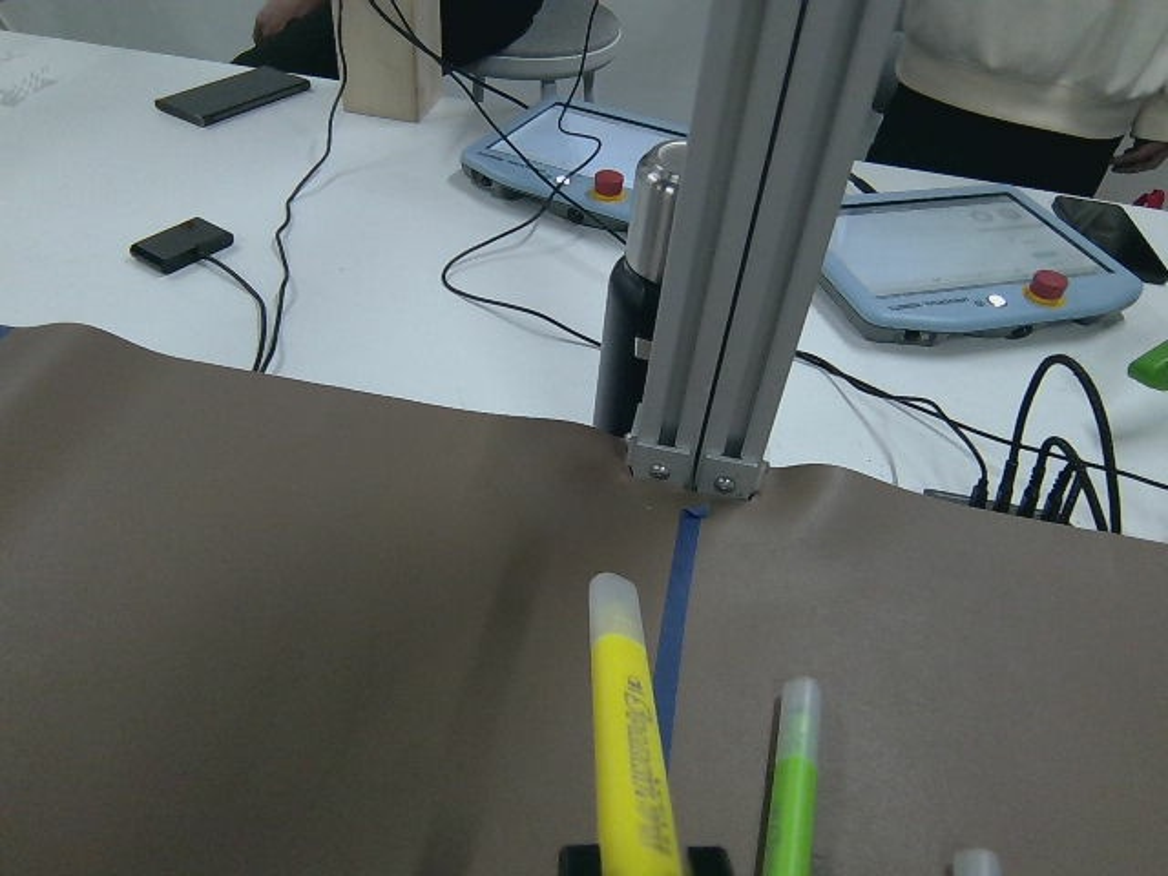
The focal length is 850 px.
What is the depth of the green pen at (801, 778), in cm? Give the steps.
Physical span ≈ 1.6 cm
Endpoints: (774, 775), (817, 780)
Apparent span = √((817 - 774)² + (780 - 775)²) = 43 px
Distance = focal length × physical span / apparent span = 850 × 1.6 / 43 = 31.6 cm
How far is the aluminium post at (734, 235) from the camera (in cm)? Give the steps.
Physical span ≈ 6.1 cm
Endpoints: (675, 224), (823, 252)
Apparent span = √((823 - 675)² + (252 - 224)²) = 151 px
Distance = focal length × physical span / apparent span = 850 × 6.1 / 151 = 34.3 cm
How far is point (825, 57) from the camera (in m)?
0.300
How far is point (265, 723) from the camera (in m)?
0.315
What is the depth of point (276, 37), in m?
1.140
